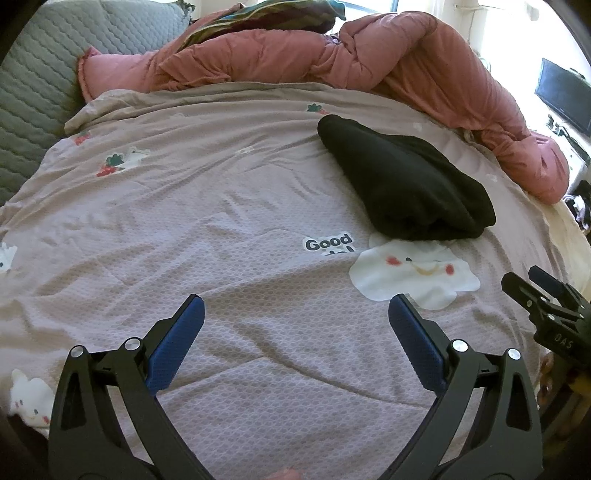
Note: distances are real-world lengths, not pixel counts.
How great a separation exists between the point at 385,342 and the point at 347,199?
0.167m

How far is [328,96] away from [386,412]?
626mm

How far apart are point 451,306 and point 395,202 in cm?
11.3

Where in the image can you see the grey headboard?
[40, 85]

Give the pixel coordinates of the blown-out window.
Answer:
(509,22)

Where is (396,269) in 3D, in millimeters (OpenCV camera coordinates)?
(91, 30, 189)

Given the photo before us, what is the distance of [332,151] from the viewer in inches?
12.58

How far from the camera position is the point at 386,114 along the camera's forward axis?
0.513 m

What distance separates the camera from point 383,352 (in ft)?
0.454

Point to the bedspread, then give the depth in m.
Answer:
(229, 221), 0.221 m

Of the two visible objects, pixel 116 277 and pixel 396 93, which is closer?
pixel 116 277

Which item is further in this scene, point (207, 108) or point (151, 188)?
point (207, 108)

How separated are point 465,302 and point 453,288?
0.066ft

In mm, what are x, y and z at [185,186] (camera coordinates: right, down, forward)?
(-136, -62, 256)

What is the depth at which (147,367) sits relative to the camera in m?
0.055

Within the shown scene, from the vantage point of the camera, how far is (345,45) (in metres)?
0.470

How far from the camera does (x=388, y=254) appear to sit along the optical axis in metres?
0.202

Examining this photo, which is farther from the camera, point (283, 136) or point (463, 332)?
point (283, 136)

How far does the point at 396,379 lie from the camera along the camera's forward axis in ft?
0.403

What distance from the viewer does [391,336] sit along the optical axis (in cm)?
14.7
